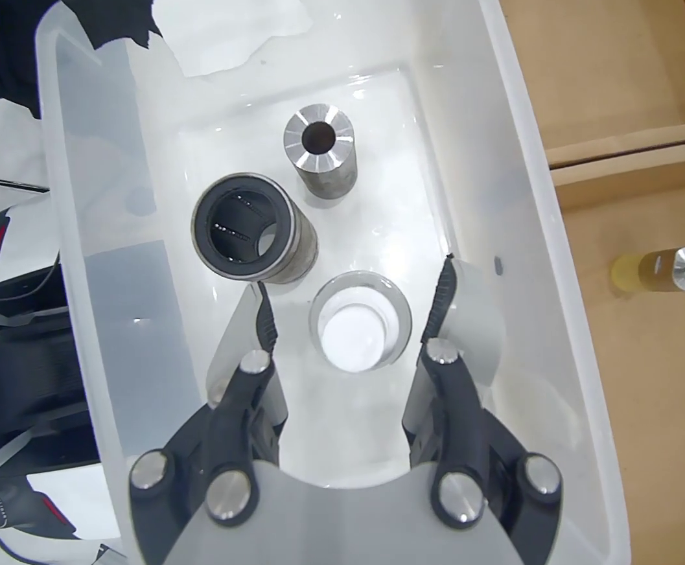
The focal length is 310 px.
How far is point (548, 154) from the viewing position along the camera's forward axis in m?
0.134

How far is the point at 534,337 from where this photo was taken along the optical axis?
130mm

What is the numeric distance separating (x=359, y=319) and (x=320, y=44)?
18.7cm

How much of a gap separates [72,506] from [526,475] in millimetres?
678

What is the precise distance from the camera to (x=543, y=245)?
0.359 ft

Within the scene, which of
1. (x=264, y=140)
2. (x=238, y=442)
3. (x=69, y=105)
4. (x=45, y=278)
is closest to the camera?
(x=238, y=442)

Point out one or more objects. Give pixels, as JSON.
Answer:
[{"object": "clear bin", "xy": [525, 166]}, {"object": "short silvery ring", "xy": [358, 331]}]

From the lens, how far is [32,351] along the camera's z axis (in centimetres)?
48.2

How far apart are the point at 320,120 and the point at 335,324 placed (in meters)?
0.131

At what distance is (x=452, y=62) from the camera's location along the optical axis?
0.146 meters

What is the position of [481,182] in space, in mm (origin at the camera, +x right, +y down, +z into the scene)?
(68, -50, 148)

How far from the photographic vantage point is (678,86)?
18.3 centimetres

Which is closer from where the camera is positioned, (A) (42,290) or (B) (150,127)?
(B) (150,127)

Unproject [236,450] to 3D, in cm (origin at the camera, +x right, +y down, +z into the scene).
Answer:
(-2.3, 3.6, 6.6)

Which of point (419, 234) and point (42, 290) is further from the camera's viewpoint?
point (42, 290)

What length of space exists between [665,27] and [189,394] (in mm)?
427

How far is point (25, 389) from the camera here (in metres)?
0.467

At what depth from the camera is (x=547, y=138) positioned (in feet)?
0.633
